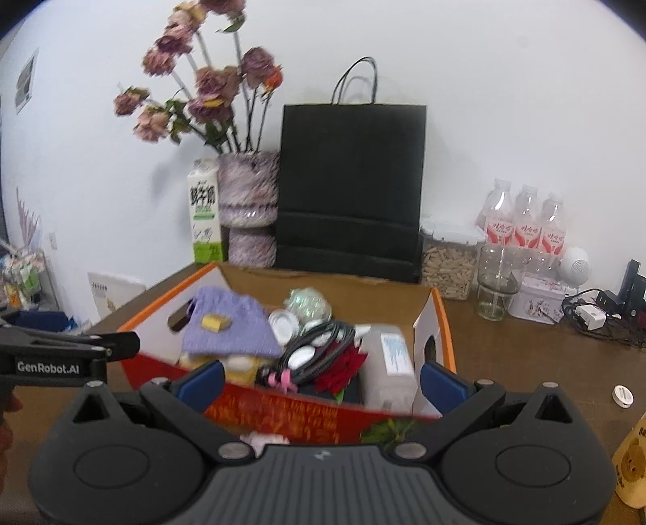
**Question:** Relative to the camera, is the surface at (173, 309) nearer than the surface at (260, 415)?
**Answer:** No.

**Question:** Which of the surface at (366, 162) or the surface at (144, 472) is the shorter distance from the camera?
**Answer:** the surface at (144, 472)

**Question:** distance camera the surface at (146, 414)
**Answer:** Roughly 72 mm.

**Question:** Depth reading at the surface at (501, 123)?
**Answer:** The surface at (501, 123) sits about 440 mm away.

